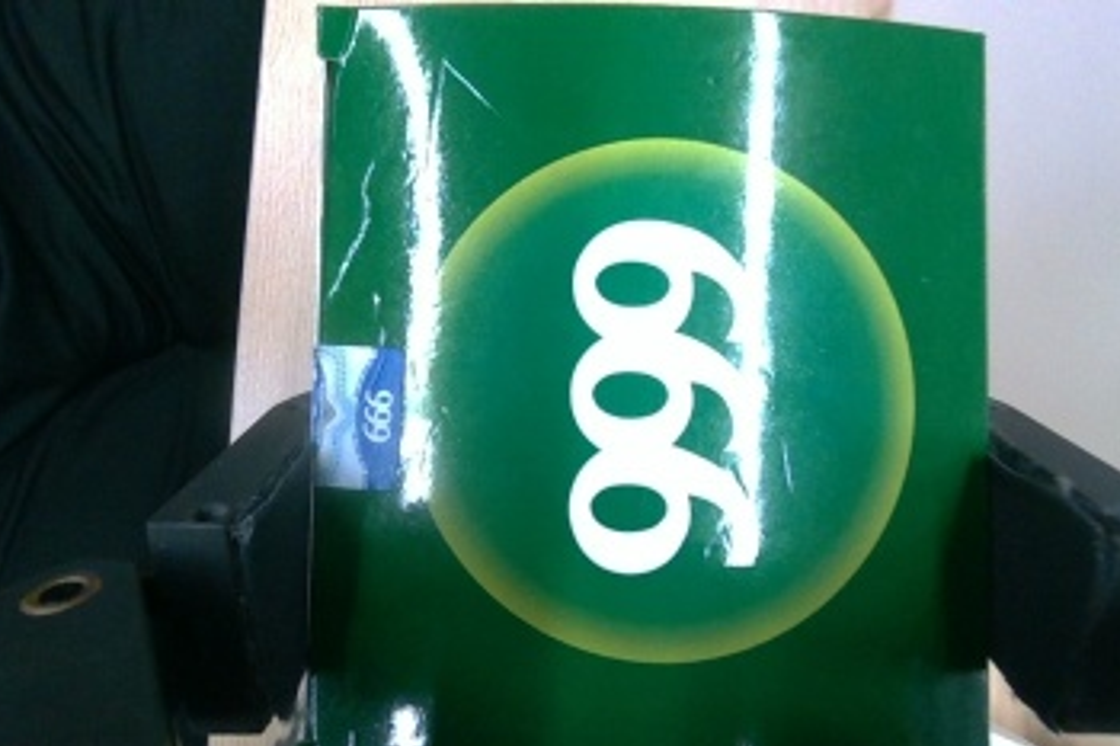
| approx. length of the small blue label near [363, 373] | 1.5 cm |
